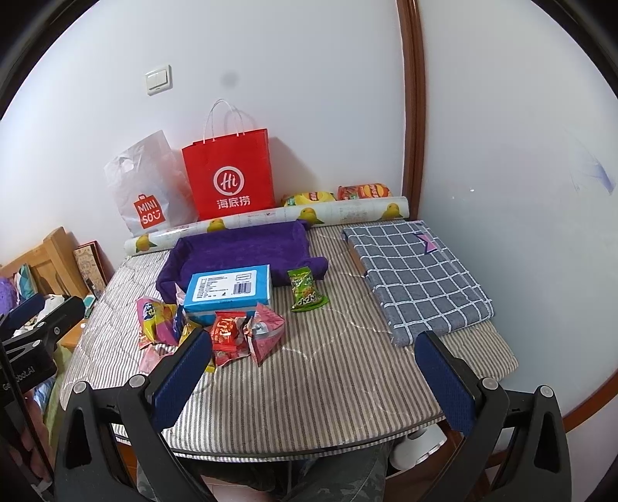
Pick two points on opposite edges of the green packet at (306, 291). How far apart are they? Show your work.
Actual span: about 7.8 cm
Opposite edges: (300, 268), (311, 310)
Apparent span = sqrt((311 - 300)^2 + (310 - 268)^2) = 43 px
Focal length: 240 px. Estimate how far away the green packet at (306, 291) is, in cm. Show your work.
Depth = focal length * actual span / apparent span = 240 * 7.8 / 43 = 43.5 cm
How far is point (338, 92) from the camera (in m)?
0.581
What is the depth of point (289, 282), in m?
0.461
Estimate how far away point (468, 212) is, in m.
0.529
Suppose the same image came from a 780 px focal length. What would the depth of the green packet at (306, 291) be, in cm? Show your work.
Depth = focal length * actual span / apparent span = 780 * 7.8 / 43 = 141.5 cm
